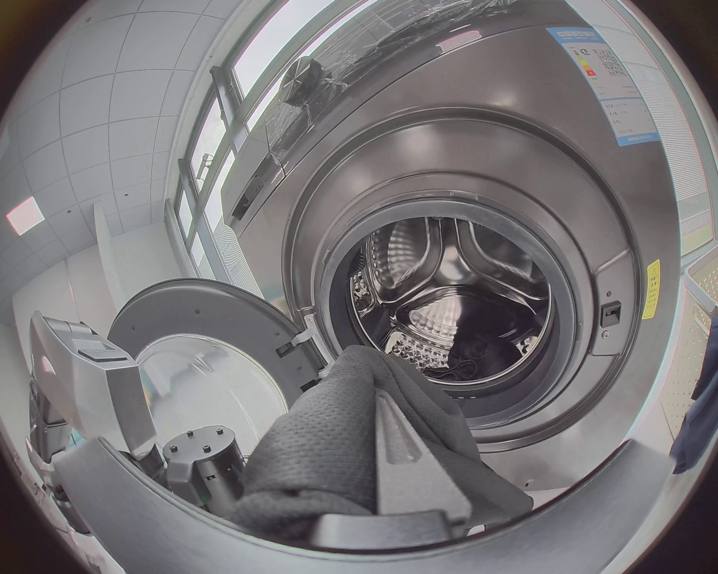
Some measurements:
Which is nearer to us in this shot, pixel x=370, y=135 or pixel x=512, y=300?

It's pixel x=370, y=135.

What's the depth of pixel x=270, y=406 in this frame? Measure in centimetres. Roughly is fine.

Estimated at 28 cm.

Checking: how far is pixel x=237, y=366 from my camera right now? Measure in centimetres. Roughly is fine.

It's 26 cm away.

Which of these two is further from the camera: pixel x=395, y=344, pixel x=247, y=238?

That would be pixel x=395, y=344.

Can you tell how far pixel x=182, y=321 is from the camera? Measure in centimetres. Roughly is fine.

23 cm.

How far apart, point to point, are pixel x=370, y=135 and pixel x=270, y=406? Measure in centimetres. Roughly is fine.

Around 40 cm, point to point.

